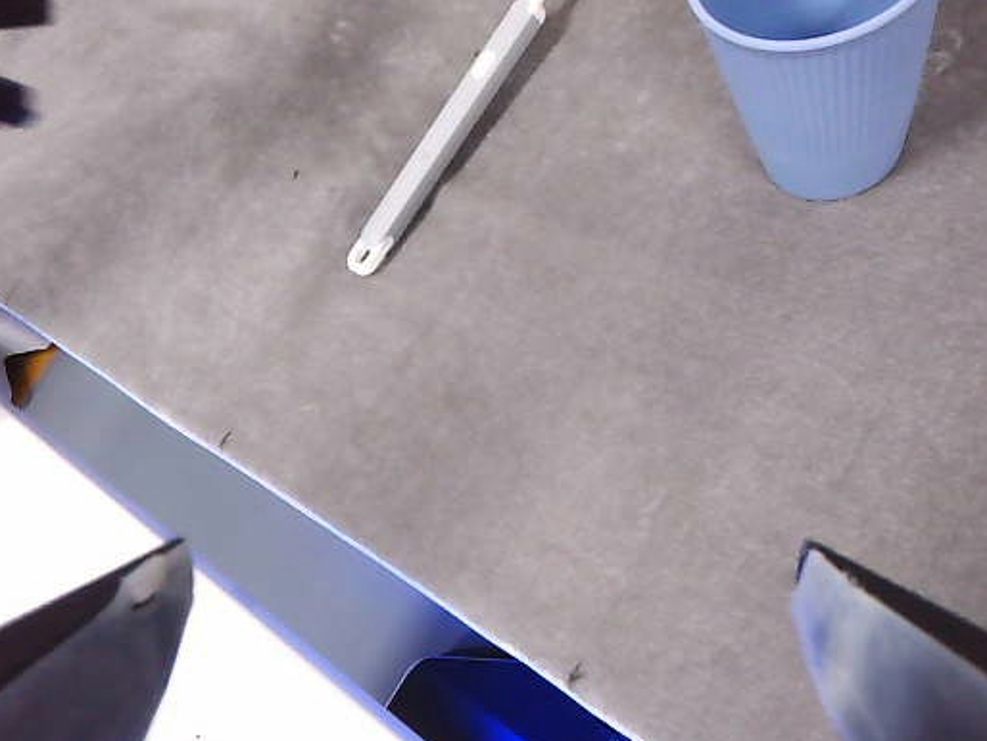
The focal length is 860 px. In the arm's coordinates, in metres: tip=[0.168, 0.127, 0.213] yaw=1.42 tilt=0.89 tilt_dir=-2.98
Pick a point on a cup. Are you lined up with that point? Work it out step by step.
Cup: at (820, 62)
Where the gripper would land if it went straight down: (699, 714)
Error right in the image ≈ 0.070 m
Error up in the image ≈ 0.180 m
Image right, in the arm's axes = (cos(yaw), sin(yaw)) = (cos(1.42), sin(1.42)) = (0.150, 0.989)
Image up, in the arm's axes = (-sin(yaw), cos(yaw)) = (-0.989, 0.150)
Move = error right × image right + error up × image up = 0.070 × (0.150, 0.989) + 0.180 × (-0.989, 0.150) = (-0.168, 0.096) m
Target = tip + move = (0.168, 0.127) + (-0.168, 0.096) = (0.000, 0.223) m
Length of the move = √((-0.168)² + 0.096²) = 0.193 m
Lined up (within 0.02 m)? 0.193 ≥ 0.02, so no
